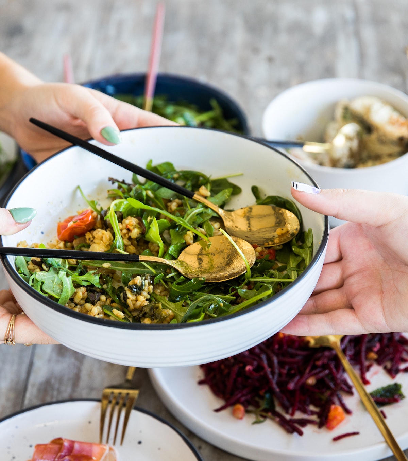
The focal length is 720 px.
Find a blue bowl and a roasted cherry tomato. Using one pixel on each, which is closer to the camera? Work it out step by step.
Blue bowl: at (172, 94), depth ≈ 82.5 cm
Roasted cherry tomato: at (76, 226), depth ≈ 50.0 cm
Comparison: 50.0 < 82.5
Closer: roasted cherry tomato
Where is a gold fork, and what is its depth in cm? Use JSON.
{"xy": [118, 403], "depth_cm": 53.0}
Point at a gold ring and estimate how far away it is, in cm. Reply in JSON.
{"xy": [10, 332], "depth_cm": 48.5}
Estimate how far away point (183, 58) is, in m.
0.921
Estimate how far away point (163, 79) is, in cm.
81.1
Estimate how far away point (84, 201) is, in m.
0.536
